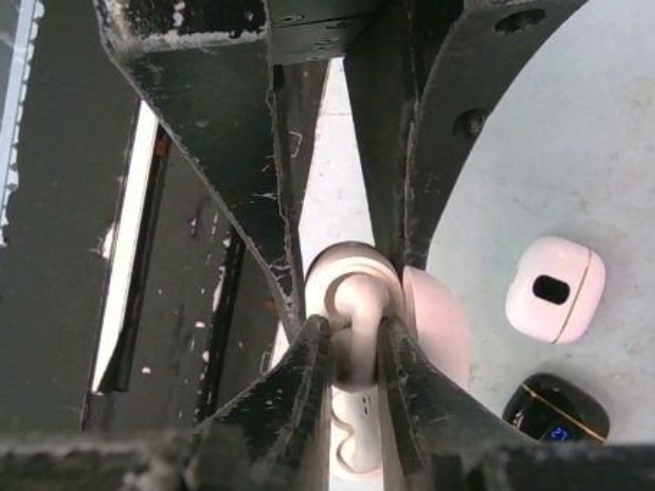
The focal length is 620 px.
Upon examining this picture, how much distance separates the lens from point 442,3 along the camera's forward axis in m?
0.094

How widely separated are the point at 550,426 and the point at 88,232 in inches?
10.34

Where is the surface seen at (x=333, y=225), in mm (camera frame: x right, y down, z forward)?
(3, -11, 334)

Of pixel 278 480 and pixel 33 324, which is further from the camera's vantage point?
pixel 33 324

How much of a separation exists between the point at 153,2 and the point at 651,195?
316 mm

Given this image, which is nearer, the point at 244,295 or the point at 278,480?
the point at 278,480

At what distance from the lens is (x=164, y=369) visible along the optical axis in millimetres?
340

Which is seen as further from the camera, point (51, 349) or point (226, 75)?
point (51, 349)

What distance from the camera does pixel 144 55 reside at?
0.267ft

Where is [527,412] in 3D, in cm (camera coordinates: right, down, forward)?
(10.4, 8.7, 31.6)

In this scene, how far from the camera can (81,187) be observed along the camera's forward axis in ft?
1.092

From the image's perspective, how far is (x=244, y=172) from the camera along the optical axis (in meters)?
0.120

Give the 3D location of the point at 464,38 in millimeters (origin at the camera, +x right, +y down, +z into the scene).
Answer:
(21, -32, 95)

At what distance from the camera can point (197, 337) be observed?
0.338 metres

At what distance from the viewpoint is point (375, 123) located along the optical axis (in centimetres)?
15.0

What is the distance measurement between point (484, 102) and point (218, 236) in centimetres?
23.4

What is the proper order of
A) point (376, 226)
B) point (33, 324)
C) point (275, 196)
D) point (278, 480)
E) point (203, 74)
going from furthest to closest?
point (33, 324) → point (376, 226) → point (275, 196) → point (203, 74) → point (278, 480)

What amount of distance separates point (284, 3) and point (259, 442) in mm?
77

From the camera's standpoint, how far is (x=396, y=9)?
120mm

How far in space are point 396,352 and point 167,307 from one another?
0.246m

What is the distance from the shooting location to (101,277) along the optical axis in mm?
336

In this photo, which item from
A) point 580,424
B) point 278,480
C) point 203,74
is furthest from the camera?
point 580,424

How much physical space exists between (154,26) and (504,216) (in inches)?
10.88
